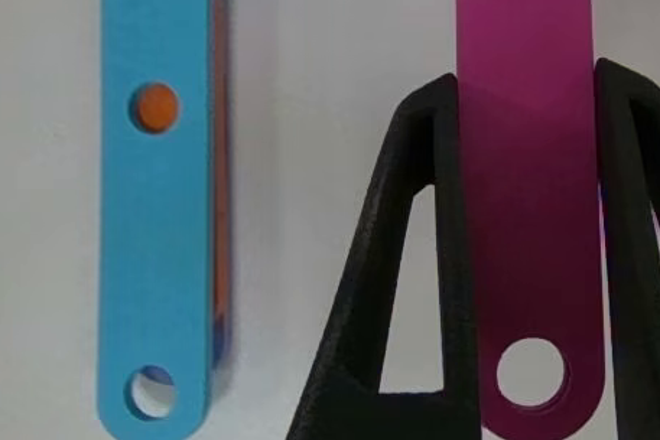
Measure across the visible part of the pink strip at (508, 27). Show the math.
Physical size ≈ 1.8 cm
Endpoints: (456, 29), (590, 24)
Size in pixels = √((590 - 456)² + (29 - 24)²) = 134 px
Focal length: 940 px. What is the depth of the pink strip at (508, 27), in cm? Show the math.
Depth = focal length · physical size / size in pixels = 940 · 1.8 / 134 = 12.6 cm
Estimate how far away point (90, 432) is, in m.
0.18
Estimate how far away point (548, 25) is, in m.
0.13
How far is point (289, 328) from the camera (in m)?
0.17
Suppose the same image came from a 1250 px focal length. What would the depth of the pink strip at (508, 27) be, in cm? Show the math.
Depth = focal length · physical size / size in pixels = 1250 · 1.8 / 134 = 16.8 cm
